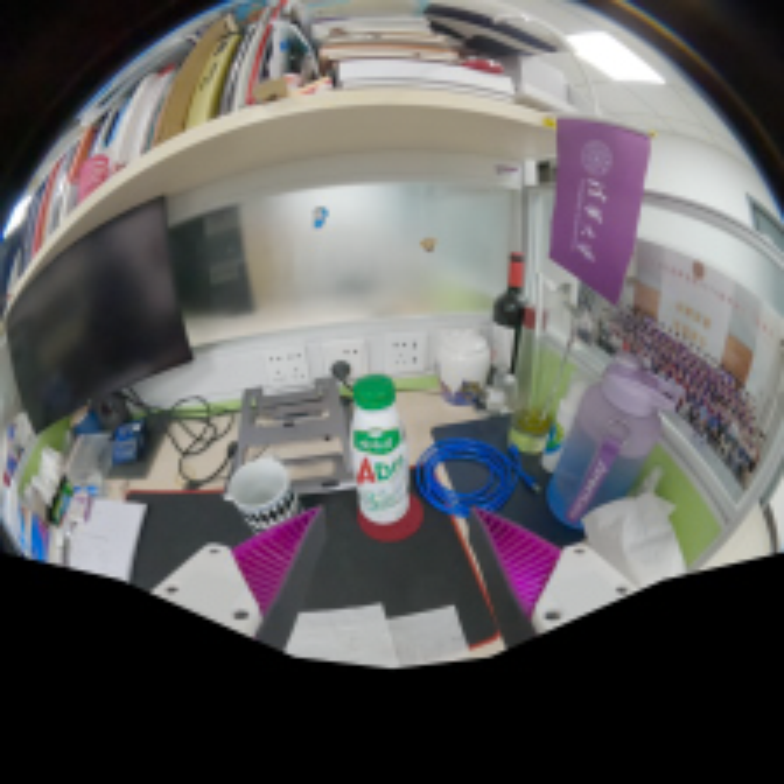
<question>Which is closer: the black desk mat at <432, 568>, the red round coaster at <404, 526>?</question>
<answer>the black desk mat</answer>
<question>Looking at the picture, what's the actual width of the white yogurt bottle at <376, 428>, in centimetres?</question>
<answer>4.8 cm</answer>
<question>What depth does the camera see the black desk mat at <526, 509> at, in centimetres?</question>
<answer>37.5 cm</answer>
